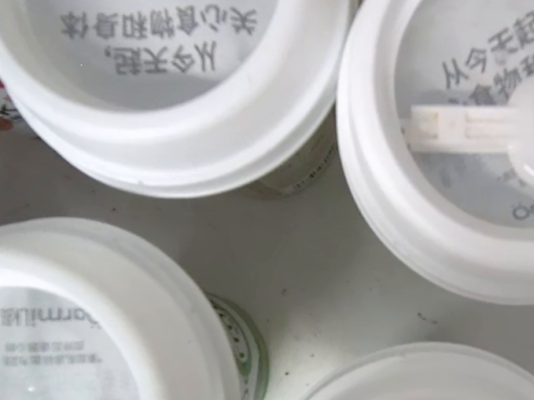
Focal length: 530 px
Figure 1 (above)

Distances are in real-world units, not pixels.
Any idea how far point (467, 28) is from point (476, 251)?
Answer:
1.6 inches
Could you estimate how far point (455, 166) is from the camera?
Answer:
3.8 inches
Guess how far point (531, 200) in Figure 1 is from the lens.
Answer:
3.6 inches
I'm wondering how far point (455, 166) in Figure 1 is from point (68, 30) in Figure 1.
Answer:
3.1 inches
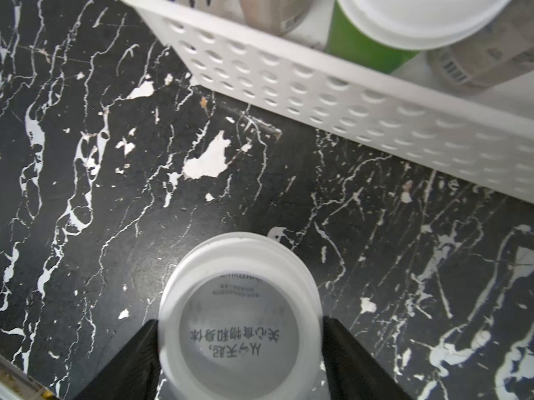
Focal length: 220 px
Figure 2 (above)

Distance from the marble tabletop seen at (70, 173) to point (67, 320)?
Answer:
4.4 inches
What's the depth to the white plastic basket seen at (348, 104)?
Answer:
4.1 inches
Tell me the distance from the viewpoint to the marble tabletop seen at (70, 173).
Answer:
6.5 inches
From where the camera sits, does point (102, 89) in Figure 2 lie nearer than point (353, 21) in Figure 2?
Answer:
no
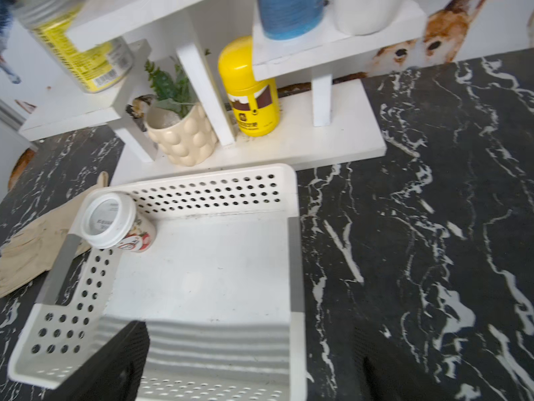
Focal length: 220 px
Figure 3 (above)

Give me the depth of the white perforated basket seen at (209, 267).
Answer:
11.8 inches
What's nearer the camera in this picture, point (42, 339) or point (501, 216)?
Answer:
point (42, 339)
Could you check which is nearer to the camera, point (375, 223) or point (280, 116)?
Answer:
point (375, 223)
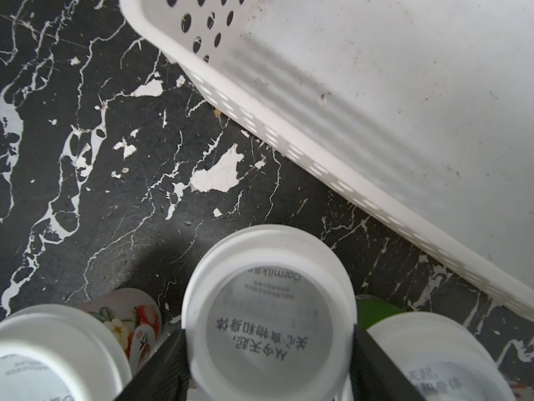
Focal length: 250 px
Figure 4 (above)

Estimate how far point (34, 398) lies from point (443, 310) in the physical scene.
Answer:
9.4 inches
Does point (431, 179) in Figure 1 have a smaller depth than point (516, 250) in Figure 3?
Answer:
yes
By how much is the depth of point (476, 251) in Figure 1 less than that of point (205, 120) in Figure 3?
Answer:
10.3 inches
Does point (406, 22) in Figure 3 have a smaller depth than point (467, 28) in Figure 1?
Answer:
no
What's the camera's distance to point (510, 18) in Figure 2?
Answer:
4.5 inches
